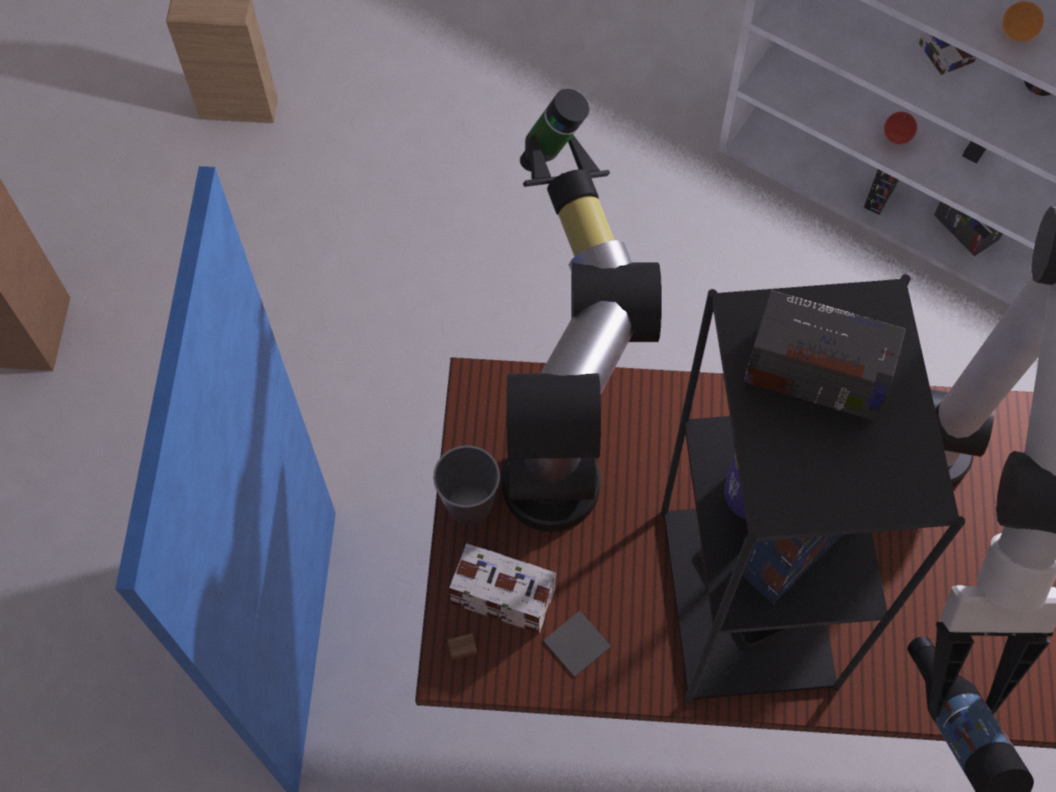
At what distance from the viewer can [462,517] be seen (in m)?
2.003

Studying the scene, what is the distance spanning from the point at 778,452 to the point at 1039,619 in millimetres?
396

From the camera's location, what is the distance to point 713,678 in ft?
6.358

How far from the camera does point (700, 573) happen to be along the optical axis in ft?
6.564

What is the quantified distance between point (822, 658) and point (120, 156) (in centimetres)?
197.7

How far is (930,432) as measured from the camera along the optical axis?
141.4 cm

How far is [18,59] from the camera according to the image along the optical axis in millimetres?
3293

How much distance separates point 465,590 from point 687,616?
0.995ft

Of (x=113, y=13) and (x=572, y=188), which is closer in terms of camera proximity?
(x=572, y=188)

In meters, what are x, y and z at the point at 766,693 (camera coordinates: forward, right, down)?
(1.940, 0.315, 0.394)

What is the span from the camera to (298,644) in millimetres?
2512

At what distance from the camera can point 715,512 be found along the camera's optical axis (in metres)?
1.709

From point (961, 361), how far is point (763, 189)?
1.820 ft

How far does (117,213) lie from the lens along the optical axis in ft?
10.227

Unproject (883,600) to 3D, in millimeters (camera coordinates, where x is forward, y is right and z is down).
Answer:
(1662, 403, 232)

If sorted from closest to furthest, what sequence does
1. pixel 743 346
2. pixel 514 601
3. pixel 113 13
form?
pixel 743 346 → pixel 514 601 → pixel 113 13
